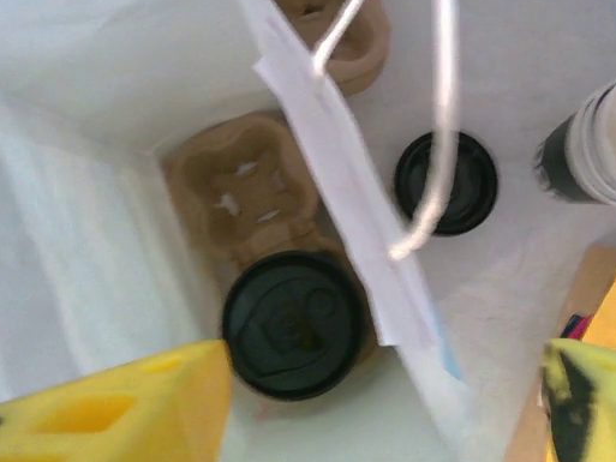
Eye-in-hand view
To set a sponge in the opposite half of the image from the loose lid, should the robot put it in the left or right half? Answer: left
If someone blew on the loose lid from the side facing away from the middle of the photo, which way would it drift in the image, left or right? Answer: left
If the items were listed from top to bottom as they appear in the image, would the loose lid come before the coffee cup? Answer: yes
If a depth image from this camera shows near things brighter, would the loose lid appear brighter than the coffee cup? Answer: no
